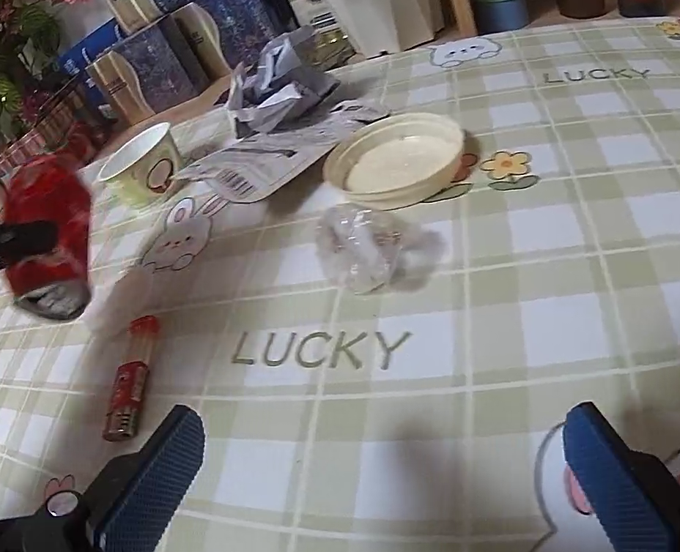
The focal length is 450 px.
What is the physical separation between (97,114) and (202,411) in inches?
34.15

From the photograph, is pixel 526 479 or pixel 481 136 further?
pixel 481 136

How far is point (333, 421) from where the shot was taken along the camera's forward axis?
7.19 inches

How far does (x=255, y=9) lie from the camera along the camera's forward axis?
0.662 meters

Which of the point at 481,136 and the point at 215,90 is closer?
the point at 481,136

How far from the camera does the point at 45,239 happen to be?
0.219m

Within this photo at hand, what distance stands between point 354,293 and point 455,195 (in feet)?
0.276

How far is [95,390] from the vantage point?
25.7cm

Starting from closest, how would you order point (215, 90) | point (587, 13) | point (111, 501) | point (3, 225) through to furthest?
point (111, 501)
point (3, 225)
point (587, 13)
point (215, 90)

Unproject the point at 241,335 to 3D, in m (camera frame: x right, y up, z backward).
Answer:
(-0.054, -0.032, -0.239)

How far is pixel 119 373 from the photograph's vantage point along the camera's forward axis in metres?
0.243

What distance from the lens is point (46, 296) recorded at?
22.4cm

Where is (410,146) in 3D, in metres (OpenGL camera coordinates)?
(0.048, 0.091, -0.304)

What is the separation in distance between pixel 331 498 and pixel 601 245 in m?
0.165

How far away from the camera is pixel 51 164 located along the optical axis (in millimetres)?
230

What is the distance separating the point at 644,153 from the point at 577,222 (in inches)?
3.11

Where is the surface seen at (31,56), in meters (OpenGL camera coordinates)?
(-0.816, 0.564, -0.866)

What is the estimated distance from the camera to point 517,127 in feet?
0.911

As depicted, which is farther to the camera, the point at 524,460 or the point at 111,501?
the point at 524,460

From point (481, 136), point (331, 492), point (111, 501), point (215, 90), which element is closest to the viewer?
point (111, 501)

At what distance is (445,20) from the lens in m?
0.520

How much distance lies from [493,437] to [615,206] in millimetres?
138

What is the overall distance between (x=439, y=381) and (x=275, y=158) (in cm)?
19.2
